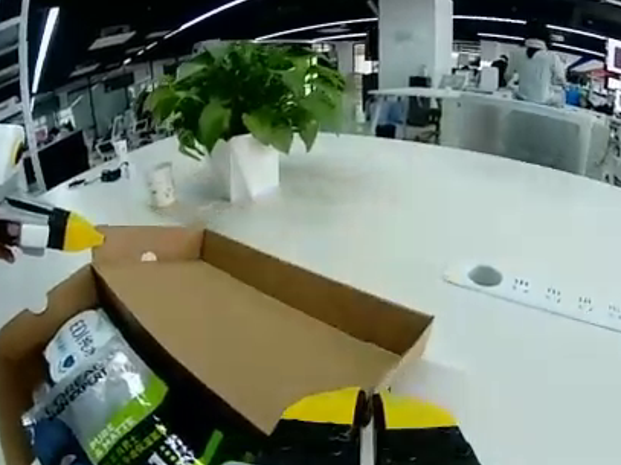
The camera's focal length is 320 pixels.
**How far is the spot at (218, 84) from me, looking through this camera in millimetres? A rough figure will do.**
484mm

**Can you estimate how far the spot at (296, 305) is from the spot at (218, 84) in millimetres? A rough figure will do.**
391mm

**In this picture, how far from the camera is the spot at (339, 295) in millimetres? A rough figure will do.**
272mm

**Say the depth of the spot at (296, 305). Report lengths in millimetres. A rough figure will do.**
302mm

